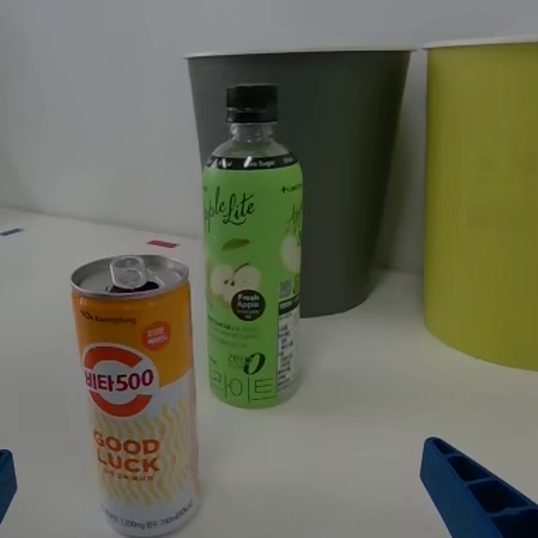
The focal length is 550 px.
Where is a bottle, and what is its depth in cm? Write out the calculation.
Location: (252, 271)
Endpoints: (252, 85), (252, 407)
Size in the image = 407 - 85 = 322 px
Physical size ≈ 20.4 cm
Depth = focal length * physical size / size in the image = 550 * 20.4 / 322 = 34.8 cm
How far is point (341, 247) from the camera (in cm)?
49.1
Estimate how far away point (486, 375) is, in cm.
41.0
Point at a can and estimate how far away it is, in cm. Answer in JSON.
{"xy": [137, 397], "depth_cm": 23.8}
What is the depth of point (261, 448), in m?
0.338
